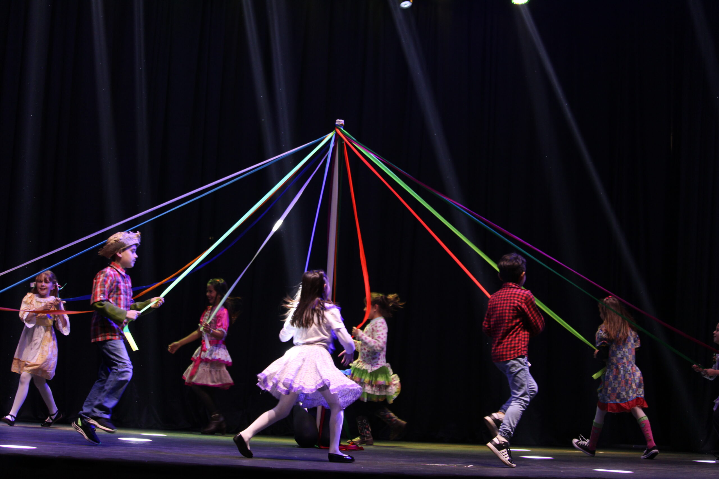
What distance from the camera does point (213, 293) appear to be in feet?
20.8

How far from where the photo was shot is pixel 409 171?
23.5 ft

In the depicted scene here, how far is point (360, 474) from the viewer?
324cm

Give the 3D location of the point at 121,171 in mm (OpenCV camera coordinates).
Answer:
(-2651, -755, 6996)

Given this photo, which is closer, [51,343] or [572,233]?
[51,343]

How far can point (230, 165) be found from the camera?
709 cm

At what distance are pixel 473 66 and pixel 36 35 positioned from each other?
4972mm

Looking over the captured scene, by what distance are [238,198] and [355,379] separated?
8.22ft

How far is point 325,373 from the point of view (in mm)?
3971

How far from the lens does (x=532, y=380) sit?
14.2ft

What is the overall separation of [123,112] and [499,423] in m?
5.20

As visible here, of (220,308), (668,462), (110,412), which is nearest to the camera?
(110,412)

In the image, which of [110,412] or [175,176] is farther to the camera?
[175,176]

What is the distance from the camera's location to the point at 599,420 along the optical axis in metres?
5.37

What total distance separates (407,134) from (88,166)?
3.60 metres

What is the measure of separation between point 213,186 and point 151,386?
2.29 m

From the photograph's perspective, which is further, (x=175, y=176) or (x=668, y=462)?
(x=175, y=176)

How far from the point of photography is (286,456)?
427 centimetres

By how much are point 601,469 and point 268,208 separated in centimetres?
361

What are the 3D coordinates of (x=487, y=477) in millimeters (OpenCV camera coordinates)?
(681, 1272, 3348)

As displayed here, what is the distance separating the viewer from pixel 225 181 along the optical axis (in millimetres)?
7094

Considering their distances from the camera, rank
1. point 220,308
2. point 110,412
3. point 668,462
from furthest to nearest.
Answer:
point 220,308 > point 668,462 > point 110,412

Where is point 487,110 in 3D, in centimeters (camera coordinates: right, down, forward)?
(149, -150, 729)
